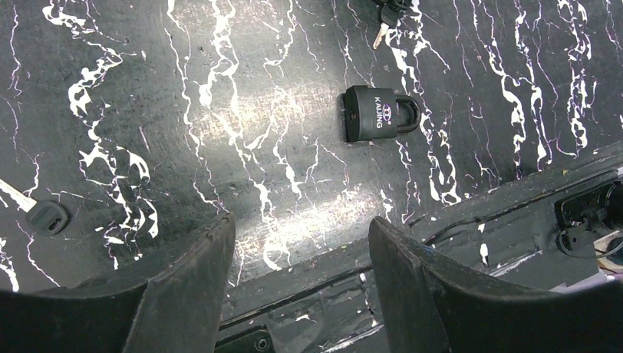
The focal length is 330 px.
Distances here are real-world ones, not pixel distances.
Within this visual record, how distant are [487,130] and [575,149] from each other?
0.511 feet

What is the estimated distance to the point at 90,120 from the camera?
0.935 ft

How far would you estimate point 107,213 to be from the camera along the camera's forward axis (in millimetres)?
287

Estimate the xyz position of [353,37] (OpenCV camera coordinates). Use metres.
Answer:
(0.045, -0.152, 0.364)

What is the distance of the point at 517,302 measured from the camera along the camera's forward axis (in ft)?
0.151

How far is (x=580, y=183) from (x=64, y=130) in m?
0.622

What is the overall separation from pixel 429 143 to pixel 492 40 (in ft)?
0.541

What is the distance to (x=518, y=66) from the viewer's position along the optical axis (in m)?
0.435

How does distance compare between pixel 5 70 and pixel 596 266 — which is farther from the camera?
pixel 596 266

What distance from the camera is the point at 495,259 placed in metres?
0.418

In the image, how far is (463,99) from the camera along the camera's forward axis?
0.407 meters

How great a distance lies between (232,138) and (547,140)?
16.27 inches

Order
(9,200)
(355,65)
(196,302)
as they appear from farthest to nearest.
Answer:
(355,65), (9,200), (196,302)

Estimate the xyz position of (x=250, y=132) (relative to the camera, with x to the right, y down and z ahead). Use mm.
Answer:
(-60, -43, 327)

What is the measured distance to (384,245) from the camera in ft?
0.390

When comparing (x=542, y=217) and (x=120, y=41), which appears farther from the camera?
(x=542, y=217)

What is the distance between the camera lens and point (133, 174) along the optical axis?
0.294 m

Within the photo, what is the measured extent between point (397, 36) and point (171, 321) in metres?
0.382

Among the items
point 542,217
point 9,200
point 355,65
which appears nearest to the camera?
point 9,200

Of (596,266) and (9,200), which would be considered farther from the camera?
(596,266)

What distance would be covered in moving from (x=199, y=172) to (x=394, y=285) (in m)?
0.248

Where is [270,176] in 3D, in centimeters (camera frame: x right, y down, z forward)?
(-4.1, 0.0, 33.2)

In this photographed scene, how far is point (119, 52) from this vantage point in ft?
0.962
